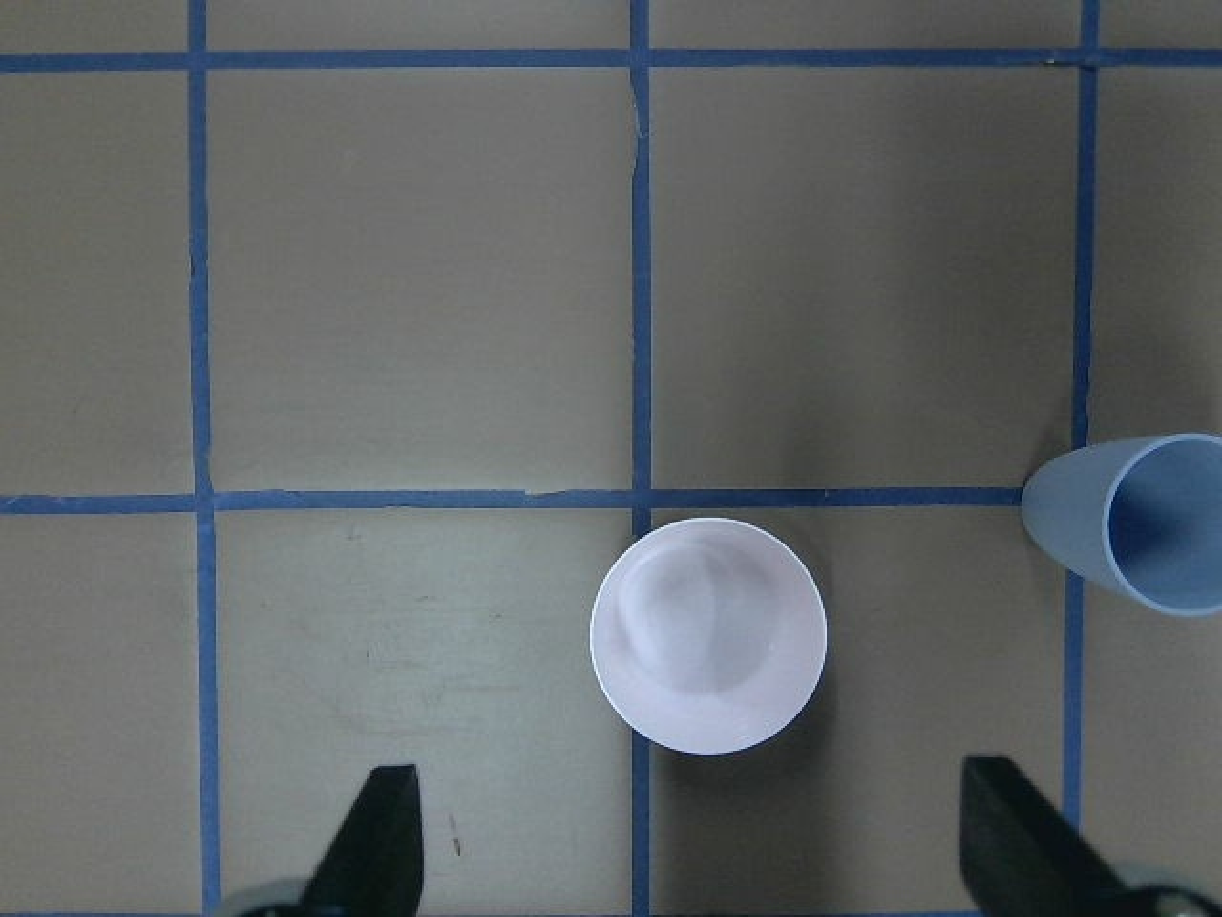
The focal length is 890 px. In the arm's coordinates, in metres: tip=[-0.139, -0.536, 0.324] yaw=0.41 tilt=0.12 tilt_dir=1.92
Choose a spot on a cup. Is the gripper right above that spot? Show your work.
Cup: pixel (1127, 511)
Where the gripper would land: (640, 574)
Gap right in the picture ≈ 0.259 m
Gap up in the picture ≈ 0.029 m
Picture right, in the arm's axes = (cos(yaw), sin(yaw)) = (cos(0.41), sin(0.41)) = (0.917, 0.399)
Picture up, in the arm's axes = (-sin(yaw), cos(yaw)) = (-0.399, 0.917)
Move = gap right * picture right + gap up * picture up = 0.259 * (0.917, 0.399) + 0.029 * (-0.399, 0.917) = (0.226, 0.130) m
Target = tip + move = (-0.139, -0.536) + (0.226, 0.130) = (0.087, -0.406) m
Length of the move = sqrt(0.226^2 + 0.130^2) = 0.261 m
Lined up (within 0.02 m)? 0.261 >= 0.02, so no
